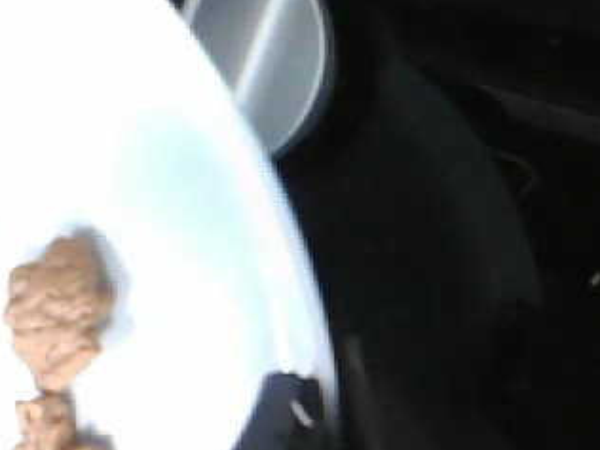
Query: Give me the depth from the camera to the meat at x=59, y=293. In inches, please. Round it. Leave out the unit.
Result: 5
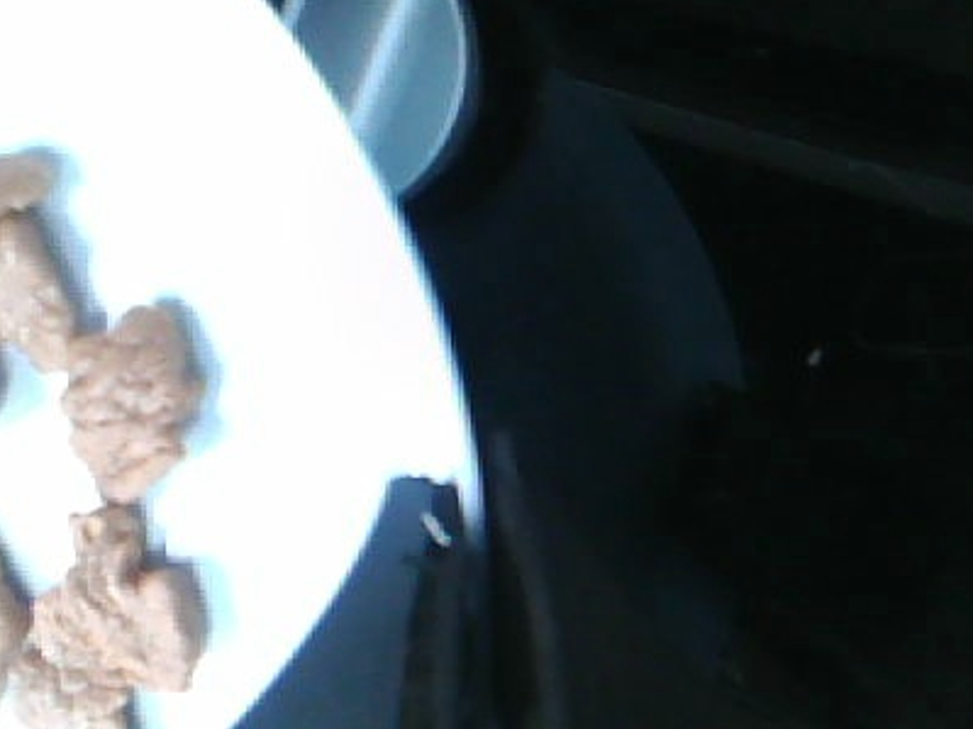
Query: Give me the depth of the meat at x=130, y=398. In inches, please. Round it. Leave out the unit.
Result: 6
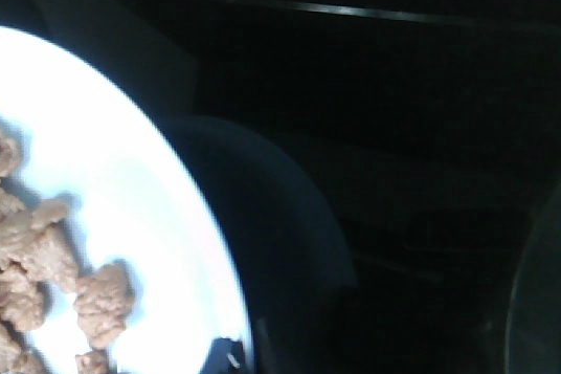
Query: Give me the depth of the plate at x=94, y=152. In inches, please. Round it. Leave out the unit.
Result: 6
